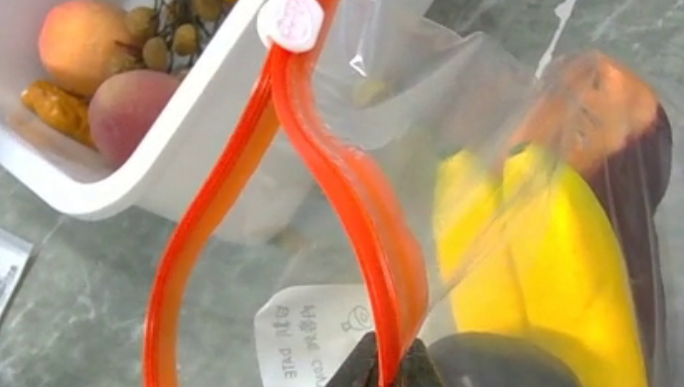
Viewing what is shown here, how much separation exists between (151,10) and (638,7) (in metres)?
0.34

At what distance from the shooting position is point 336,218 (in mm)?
456

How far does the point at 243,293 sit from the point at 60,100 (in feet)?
0.67

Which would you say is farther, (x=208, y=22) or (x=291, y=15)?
(x=208, y=22)

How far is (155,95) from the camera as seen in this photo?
0.49m

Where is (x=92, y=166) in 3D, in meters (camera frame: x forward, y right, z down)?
(0.461, -0.151, -0.015)

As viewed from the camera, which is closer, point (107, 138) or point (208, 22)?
point (107, 138)

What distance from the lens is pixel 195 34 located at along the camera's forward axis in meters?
0.53

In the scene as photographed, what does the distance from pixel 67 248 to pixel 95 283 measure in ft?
0.15

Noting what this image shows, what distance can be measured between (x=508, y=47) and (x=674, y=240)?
0.17 meters

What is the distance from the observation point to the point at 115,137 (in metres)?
0.49

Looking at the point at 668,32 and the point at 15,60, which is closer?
the point at 668,32

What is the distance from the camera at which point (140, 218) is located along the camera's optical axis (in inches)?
21.29

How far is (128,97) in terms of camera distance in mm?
487

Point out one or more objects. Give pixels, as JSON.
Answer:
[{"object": "orange round fruit", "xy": [591, 102]}, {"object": "zipper", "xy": [384, 268]}]

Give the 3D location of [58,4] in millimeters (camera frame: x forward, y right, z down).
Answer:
(583, -210, -140)

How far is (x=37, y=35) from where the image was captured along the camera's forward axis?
0.58 metres

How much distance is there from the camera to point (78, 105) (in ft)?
1.81
